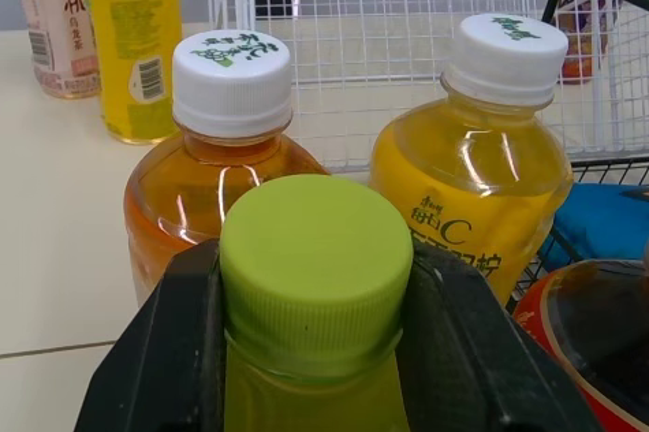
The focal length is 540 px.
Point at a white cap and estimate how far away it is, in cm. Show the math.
Location: (232, 73)
Opposite edges: (174, 84), (290, 84)
Size in pixels = 290 - 174 = 116 px
Physical size ≈ 2.6 cm
Distance from the camera = focal length × physical size / size in pixels = 540 × 2.6 / 116 = 12.1 cm
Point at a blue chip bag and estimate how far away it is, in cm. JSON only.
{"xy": [608, 222], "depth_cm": 21.6}
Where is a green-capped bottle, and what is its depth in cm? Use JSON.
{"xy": [317, 250], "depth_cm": 8.3}
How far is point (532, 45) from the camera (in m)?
0.14
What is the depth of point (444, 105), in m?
0.16
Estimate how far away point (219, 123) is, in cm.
11.5
